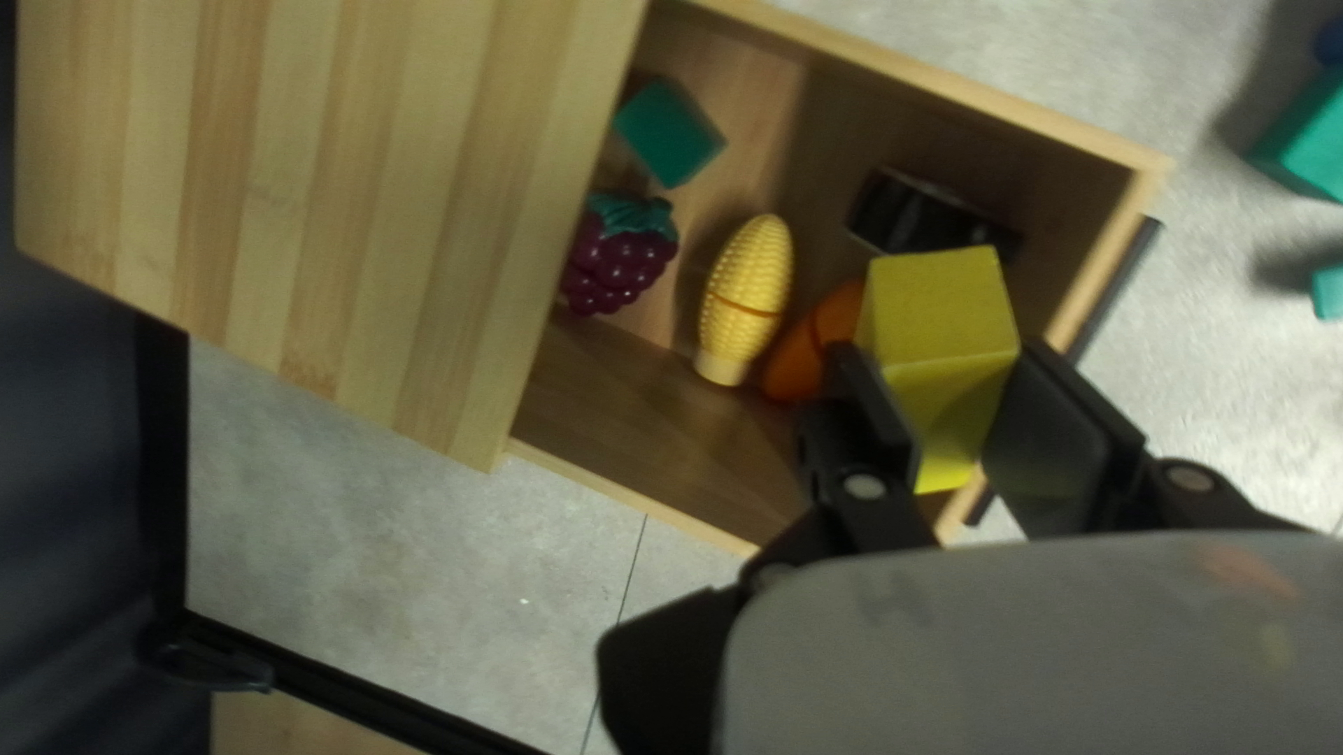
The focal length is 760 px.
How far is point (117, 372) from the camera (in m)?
0.52
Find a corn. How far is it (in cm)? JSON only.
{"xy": [746, 291], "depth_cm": 32.0}
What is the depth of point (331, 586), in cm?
48.9
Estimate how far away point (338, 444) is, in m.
0.45
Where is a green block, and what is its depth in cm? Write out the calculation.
Location: (668, 132)
Edge pixels: (633, 93), (699, 170)
Apparent span = √((699 - 633)² + (170 - 93)²) = 101 px
Actual span ≈ 4.0 cm
Distance from the camera = focal length · actual span / apparent span = 760 · 4.0 / 101 = 30.1 cm
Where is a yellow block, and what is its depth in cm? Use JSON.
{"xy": [941, 329], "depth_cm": 14.8}
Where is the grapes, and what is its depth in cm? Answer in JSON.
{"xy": [619, 260], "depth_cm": 32.6}
